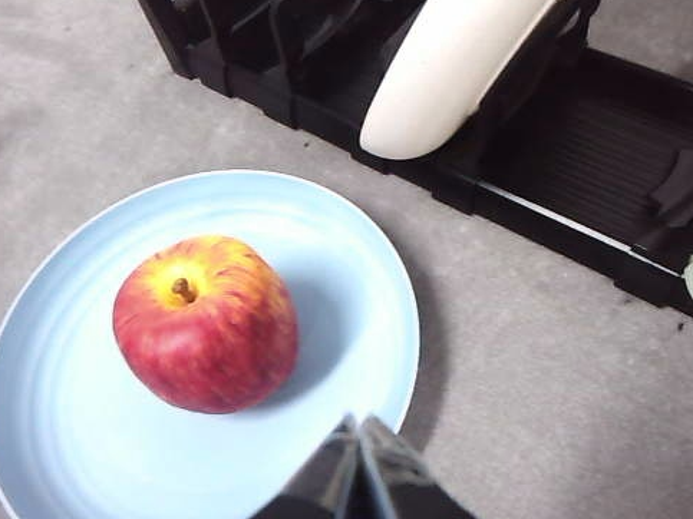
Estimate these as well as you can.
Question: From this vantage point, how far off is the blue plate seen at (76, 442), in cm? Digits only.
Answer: 29.6

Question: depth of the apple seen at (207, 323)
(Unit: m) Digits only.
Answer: 0.243

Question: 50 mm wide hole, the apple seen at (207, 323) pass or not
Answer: No

